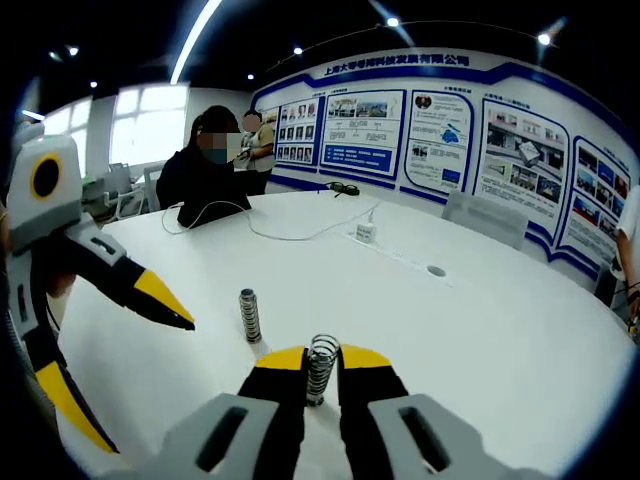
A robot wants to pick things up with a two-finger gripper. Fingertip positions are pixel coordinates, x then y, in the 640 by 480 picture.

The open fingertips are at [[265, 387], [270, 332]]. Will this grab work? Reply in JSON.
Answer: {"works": false, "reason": "misses"}

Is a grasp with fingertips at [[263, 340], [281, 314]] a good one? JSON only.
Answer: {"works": false, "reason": "misses"}

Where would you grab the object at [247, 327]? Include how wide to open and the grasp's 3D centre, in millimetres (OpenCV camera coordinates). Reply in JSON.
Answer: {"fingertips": [[239, 340], [259, 301]], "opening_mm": 54, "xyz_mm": [-66, 65, 174]}

